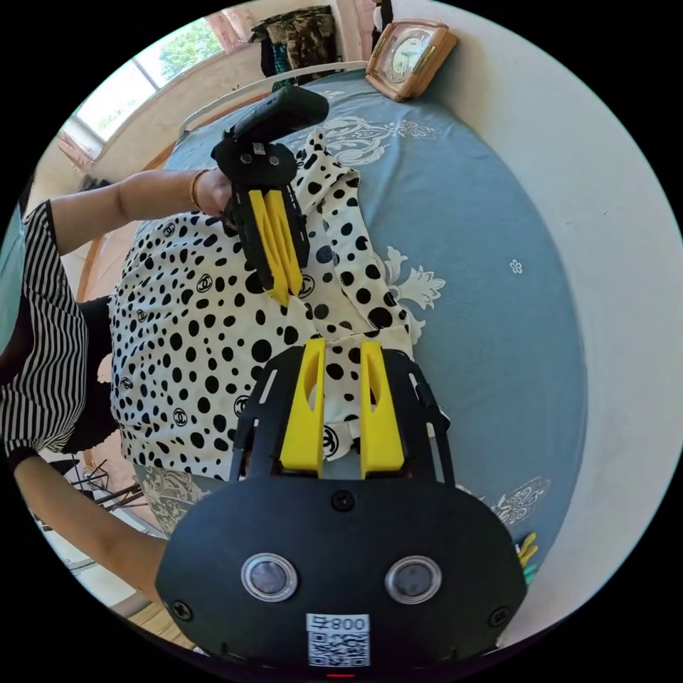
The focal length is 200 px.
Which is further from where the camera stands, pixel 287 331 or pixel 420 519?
pixel 287 331

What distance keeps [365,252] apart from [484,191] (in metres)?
0.301

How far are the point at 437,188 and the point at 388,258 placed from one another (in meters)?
0.191

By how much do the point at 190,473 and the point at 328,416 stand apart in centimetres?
32.3

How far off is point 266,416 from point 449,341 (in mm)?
259

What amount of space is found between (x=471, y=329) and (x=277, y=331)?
0.926ft

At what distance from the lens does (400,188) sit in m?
0.283

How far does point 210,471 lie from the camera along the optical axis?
0.884ft

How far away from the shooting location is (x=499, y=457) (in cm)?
22.7

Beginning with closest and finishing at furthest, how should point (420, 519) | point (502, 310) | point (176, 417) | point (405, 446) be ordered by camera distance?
point (420, 519) < point (405, 446) < point (502, 310) < point (176, 417)

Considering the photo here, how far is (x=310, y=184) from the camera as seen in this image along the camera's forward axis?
285 mm

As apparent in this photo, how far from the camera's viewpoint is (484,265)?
10.01 inches

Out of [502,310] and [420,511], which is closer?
[420,511]

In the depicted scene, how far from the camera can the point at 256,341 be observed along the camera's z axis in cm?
28.1

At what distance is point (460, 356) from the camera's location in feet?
0.824

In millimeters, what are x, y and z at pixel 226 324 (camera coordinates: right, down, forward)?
(-188, -36, 289)

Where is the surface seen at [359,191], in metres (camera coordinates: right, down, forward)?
(0.030, -0.274, 0.291)

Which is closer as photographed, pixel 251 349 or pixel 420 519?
pixel 420 519

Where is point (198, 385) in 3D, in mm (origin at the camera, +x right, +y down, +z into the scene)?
(-251, 68, 289)

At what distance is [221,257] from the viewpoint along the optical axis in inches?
12.12

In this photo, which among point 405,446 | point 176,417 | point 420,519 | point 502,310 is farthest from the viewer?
point 176,417

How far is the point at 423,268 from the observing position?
0.268m

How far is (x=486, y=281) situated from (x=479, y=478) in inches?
12.19
